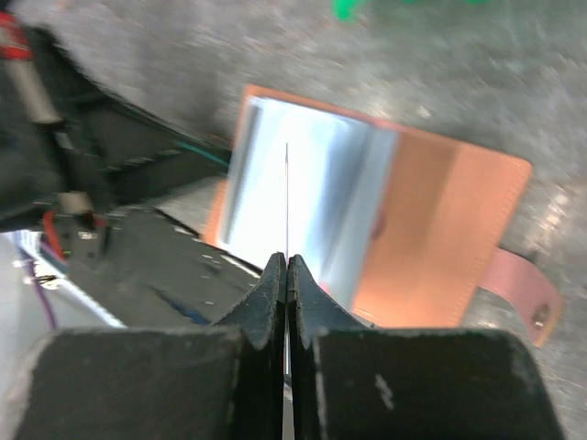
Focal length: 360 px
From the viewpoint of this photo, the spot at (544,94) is 15 cm away.
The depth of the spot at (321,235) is 21 cm.
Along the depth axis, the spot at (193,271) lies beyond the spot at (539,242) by 11 cm.
